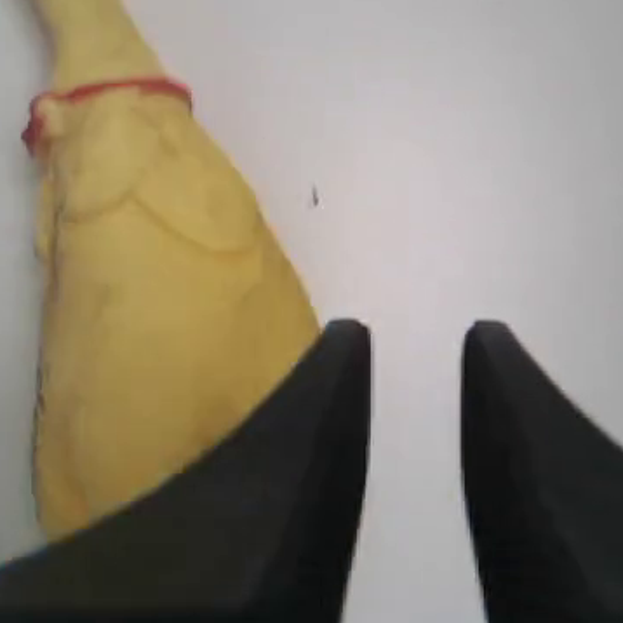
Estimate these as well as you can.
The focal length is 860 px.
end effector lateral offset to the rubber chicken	60 millimetres to the left.
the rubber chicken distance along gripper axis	98 millimetres.
